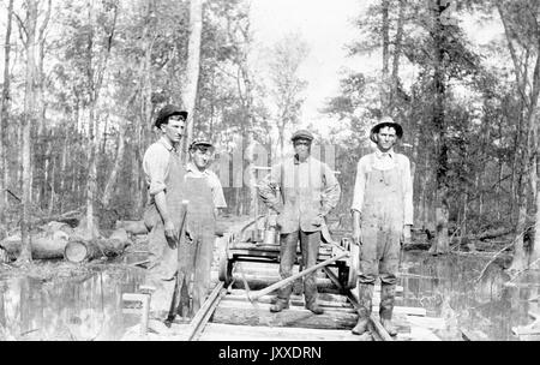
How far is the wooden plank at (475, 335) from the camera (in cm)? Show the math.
Edge pixels: (460, 333), (488, 337)
Real size ≈ 26.5 cm
Apparent size = √((488 − 460)² + (337 − 333)²) = 28 px
Focal length ≈ 570 px
Depth = focal length × real size / apparent size = 570 × 26.5 / 28 = 539.5 cm
